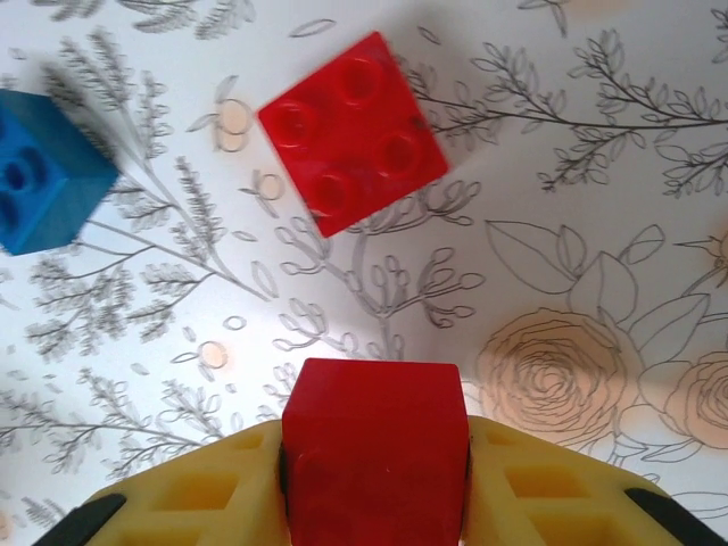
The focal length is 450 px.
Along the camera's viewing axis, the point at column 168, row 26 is 11.4 cm out.
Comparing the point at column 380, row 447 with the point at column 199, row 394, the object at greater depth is the point at column 199, row 394.
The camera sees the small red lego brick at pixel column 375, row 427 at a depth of 7.5 cm.
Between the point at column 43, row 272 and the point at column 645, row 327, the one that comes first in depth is the point at column 645, row 327.
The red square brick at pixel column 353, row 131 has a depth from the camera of 9.0 cm.
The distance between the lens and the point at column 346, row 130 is 9.0 cm.
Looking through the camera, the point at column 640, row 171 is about 9.9 cm away.
